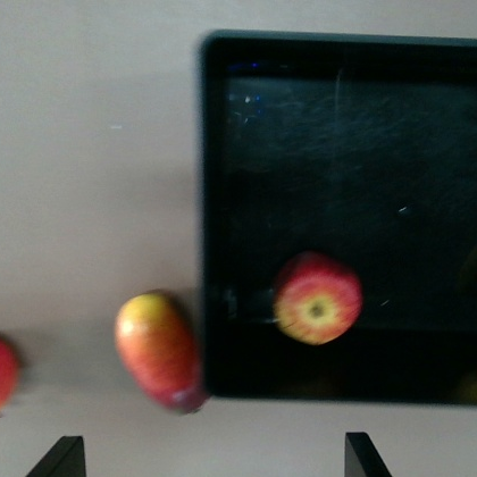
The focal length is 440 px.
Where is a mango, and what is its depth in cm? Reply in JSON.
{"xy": [158, 350], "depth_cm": 37.4}
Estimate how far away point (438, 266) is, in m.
0.386
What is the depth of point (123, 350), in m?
0.384
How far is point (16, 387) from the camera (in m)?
0.459
